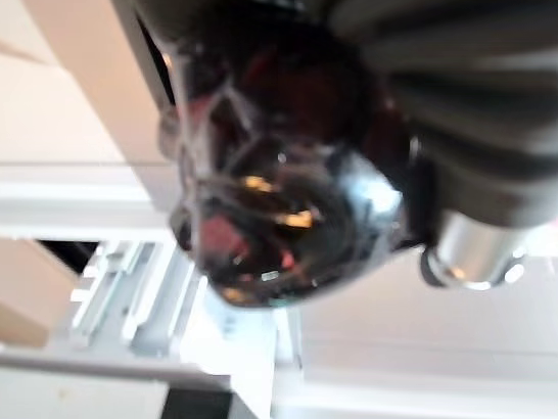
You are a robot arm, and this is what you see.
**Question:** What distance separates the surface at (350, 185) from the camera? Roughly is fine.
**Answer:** Around 8 centimeters.

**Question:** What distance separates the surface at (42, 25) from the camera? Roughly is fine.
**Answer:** Around 21 centimeters.

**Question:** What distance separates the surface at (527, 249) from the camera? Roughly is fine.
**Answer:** Around 8 centimeters.

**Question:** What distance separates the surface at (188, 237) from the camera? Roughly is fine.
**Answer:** Around 9 centimeters.

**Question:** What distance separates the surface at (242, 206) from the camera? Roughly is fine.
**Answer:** Around 8 centimeters.

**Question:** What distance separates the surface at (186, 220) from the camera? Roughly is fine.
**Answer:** Around 9 centimeters.

